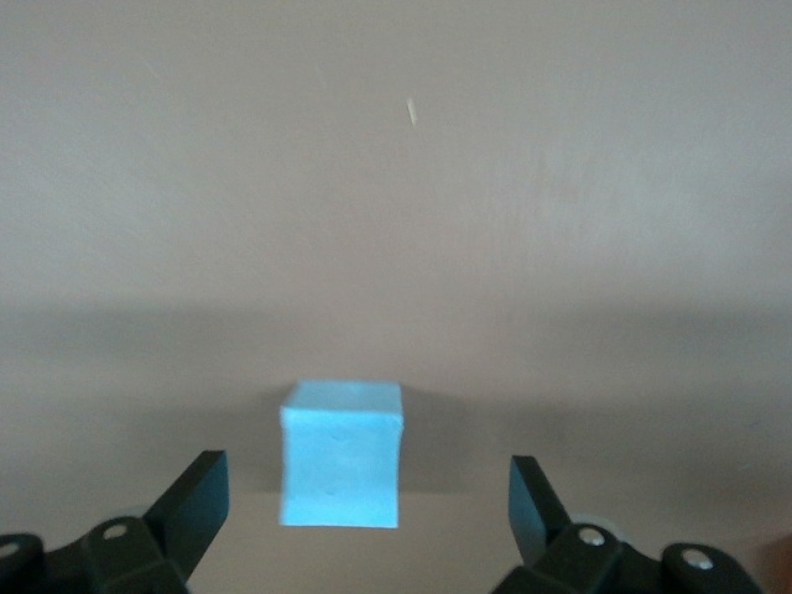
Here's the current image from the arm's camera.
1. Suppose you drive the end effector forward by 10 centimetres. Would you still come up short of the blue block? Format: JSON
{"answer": false}
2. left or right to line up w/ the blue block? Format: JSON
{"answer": "left"}
